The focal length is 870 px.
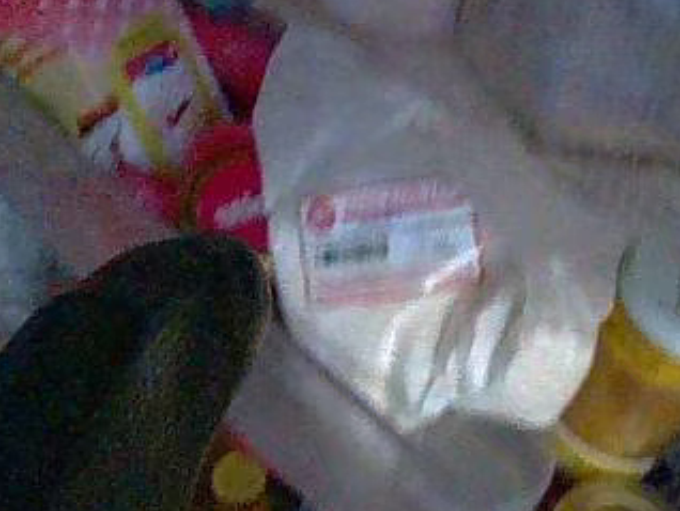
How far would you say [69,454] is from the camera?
0.066 metres

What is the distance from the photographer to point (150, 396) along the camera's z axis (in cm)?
7.7

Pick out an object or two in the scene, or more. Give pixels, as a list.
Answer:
- white packet [392, 242]

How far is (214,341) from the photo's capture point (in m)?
0.091

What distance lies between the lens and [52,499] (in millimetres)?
63
